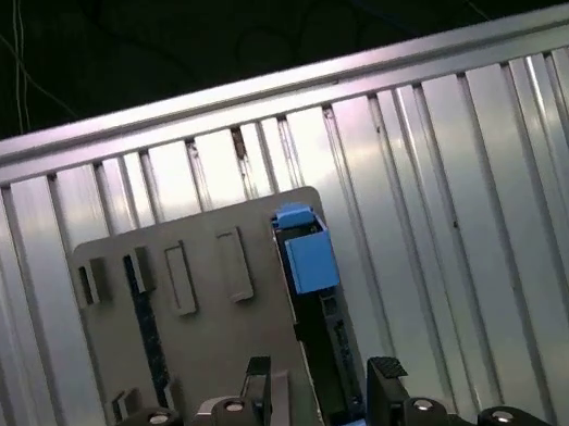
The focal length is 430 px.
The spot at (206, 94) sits 14.4 in from the camera.
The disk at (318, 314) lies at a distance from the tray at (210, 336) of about 6.7 in.
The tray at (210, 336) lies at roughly 13.8 in from the camera.
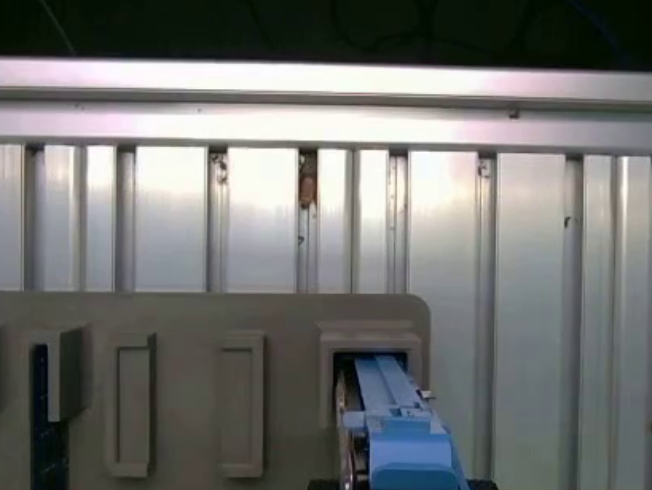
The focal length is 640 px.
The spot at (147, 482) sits 10.7 in from the camera.
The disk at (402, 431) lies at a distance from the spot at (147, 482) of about 6.7 in.
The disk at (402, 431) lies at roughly 5.6 in from the camera.
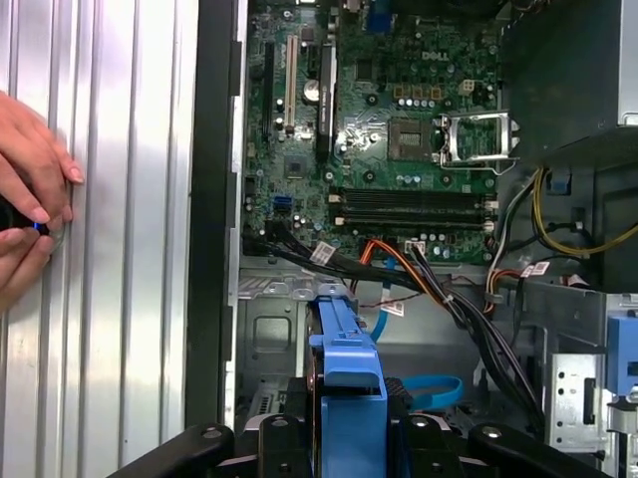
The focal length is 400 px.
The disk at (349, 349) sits 5.3 in from the camera.
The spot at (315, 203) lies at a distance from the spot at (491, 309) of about 7.4 in.
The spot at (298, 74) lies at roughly 14.8 in from the camera.
